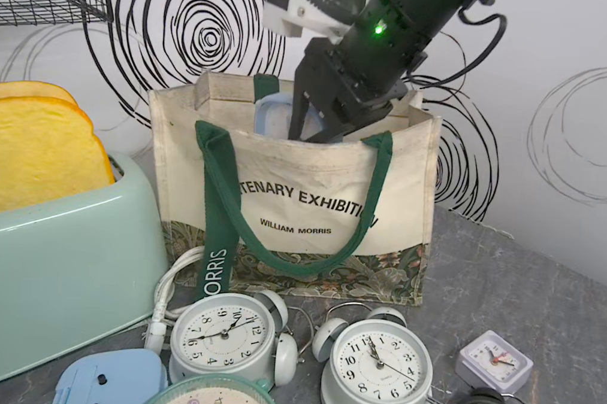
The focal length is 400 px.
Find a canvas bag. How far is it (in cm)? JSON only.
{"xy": [295, 187], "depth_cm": 40.4}
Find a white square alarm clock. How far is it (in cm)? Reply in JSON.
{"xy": [495, 366], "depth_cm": 44.3}
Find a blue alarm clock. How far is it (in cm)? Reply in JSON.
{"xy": [107, 384], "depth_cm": 36.7}
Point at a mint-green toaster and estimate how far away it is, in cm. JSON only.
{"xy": [3, 289], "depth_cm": 35.2}
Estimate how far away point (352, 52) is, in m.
0.327
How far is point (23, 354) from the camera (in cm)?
38.6
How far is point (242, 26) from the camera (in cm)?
65.7
